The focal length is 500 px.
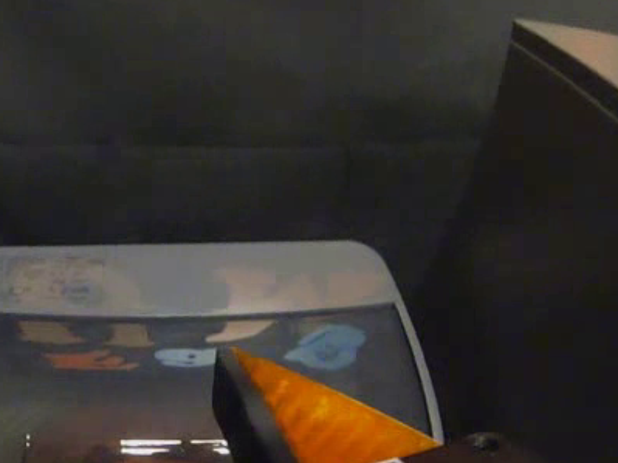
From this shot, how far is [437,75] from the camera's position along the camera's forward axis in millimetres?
668

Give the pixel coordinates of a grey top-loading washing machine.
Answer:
(155, 277)

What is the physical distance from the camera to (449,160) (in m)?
0.783

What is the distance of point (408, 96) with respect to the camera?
0.681 meters

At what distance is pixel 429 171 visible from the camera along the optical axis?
0.788m

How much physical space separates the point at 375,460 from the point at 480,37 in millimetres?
691

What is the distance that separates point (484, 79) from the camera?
0.693 metres

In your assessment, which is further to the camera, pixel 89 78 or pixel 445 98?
pixel 445 98

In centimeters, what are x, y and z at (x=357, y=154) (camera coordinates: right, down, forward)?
(7.4, -12.4, 72.8)

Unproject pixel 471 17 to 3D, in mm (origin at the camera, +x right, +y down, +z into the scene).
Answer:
(261, -310, 619)

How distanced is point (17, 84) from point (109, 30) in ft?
0.497

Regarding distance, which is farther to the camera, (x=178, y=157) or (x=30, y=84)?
(x=178, y=157)

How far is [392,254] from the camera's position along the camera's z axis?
0.906 meters

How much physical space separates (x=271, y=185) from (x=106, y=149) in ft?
0.814

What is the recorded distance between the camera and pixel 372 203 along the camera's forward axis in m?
0.807

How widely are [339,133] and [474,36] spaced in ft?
0.864

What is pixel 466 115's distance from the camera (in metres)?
0.730

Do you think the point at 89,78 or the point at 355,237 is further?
the point at 355,237
